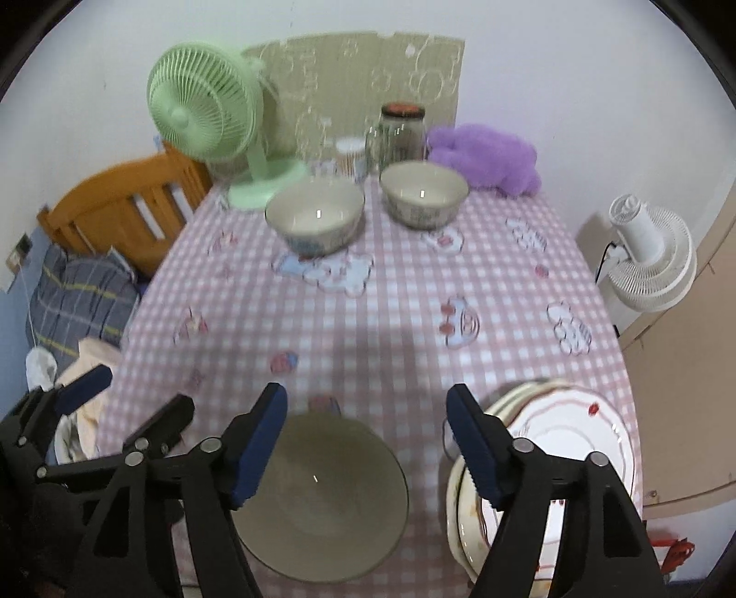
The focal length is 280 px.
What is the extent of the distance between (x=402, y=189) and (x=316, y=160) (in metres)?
0.255

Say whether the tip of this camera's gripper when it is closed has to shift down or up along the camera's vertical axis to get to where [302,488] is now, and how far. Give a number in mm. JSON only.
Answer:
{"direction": "down", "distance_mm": 80}

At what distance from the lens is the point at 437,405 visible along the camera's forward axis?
25.8cm

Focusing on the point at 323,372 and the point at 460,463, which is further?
the point at 323,372

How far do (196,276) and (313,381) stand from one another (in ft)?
0.814

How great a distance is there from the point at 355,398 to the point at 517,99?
593 mm

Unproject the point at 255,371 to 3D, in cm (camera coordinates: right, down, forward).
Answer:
(-11.7, 6.0, 28.1)

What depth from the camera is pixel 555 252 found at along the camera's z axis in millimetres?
371

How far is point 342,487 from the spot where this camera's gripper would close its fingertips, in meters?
0.086

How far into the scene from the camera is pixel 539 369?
0.270m

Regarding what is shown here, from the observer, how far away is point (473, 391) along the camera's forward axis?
0.263m

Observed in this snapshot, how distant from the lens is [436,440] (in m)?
0.239

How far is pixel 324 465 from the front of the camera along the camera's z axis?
0.169 m

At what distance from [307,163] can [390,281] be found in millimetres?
352

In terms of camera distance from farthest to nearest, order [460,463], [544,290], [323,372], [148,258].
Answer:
[148,258] → [544,290] → [323,372] → [460,463]

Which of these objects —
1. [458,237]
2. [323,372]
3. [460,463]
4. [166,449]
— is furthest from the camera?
[458,237]

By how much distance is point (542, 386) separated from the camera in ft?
0.726

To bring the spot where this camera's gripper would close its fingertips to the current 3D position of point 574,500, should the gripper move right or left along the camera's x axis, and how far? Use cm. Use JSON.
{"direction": "right", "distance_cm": 6.4}

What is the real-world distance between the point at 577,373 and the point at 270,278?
0.401 metres

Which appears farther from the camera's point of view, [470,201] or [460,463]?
[470,201]

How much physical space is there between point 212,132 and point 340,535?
0.456m

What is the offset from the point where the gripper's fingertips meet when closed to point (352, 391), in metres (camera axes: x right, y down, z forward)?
(-0.014, 0.037, 0.140)

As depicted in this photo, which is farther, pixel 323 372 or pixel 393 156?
pixel 393 156

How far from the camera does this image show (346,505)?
0.513 ft

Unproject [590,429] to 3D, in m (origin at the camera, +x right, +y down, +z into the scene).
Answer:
(0.216, 0.109, 0.191)

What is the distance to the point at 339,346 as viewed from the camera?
0.973 feet

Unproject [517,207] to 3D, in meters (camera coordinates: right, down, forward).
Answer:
(0.275, -0.195, 0.433)
